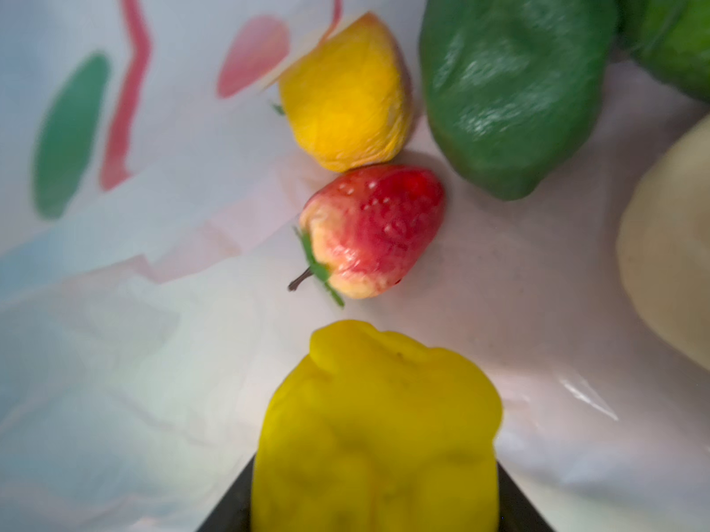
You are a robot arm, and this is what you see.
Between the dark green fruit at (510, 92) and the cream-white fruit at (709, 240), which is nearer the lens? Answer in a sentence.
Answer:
Pretty sure it's the cream-white fruit.
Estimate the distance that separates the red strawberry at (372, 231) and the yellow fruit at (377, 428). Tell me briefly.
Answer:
Roughly 82 millimeters.
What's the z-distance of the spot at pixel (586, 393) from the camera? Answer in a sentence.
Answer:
Its depth is about 123 millimeters.
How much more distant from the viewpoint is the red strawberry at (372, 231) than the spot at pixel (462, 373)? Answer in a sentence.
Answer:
The red strawberry at (372, 231) is 58 millimeters farther back.
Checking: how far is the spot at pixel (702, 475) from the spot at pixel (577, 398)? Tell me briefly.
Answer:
Around 44 millimeters, point to point.
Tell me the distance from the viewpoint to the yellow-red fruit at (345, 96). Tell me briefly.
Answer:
Approximately 124 millimeters.
